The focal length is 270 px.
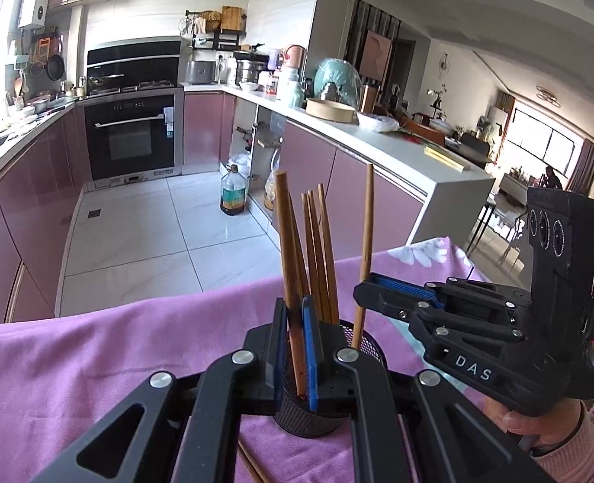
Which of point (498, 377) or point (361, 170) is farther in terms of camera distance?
point (361, 170)

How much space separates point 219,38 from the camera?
194.4 centimetres

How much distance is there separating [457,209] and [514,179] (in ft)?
13.389

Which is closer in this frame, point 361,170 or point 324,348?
point 324,348

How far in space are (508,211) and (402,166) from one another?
3.999 m

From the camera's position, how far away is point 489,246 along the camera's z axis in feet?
9.119

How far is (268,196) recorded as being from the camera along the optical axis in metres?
1.624

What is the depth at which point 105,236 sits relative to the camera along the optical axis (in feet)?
4.527

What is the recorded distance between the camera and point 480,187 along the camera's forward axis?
0.876 m

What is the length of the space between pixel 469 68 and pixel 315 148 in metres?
5.228

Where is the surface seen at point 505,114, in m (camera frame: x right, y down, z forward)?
(4.887, -2.927, 4.243)

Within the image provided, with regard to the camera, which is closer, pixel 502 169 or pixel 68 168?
pixel 68 168

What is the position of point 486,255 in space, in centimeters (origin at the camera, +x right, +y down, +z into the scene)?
(224.6, 18.1, 257.3)

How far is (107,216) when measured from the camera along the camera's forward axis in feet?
5.008

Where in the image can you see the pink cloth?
(75, 372)

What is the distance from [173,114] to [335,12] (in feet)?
4.722

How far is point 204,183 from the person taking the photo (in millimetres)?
2087

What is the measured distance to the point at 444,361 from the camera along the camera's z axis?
111mm
